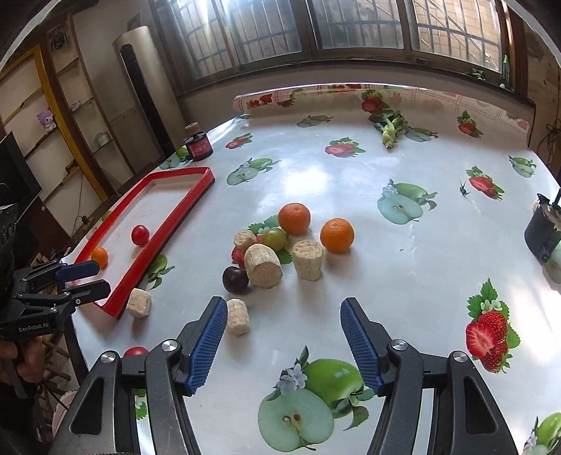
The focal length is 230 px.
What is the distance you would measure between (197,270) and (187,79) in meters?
2.275

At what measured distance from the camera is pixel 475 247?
185 millimetres

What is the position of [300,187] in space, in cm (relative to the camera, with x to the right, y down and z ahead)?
(2.9, -5.9, 32.7)

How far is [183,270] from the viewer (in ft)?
0.858

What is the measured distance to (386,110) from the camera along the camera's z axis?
441 millimetres

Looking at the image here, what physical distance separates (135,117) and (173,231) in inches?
84.69

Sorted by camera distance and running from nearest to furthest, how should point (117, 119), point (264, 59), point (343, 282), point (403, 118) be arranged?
point (343, 282) < point (403, 118) < point (264, 59) < point (117, 119)

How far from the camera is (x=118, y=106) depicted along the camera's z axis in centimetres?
149.2

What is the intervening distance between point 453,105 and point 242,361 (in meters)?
0.677

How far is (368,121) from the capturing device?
18.75 inches

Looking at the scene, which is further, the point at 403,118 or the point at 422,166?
the point at 403,118

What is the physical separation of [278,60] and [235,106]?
1.078 m

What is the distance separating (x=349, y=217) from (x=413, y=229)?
0.080m

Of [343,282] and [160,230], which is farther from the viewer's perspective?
[160,230]

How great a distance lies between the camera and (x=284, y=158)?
1.325ft

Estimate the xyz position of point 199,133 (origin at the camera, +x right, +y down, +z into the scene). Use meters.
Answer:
(-0.200, -0.238, 0.503)

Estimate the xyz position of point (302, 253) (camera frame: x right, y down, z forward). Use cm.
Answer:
(1.9, 2.3, 19.7)

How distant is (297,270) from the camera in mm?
213

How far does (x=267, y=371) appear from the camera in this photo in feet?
0.519

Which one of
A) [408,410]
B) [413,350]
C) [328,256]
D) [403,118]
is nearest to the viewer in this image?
[408,410]

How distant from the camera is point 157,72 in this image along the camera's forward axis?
1413 mm

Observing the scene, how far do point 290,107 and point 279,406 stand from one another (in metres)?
0.689
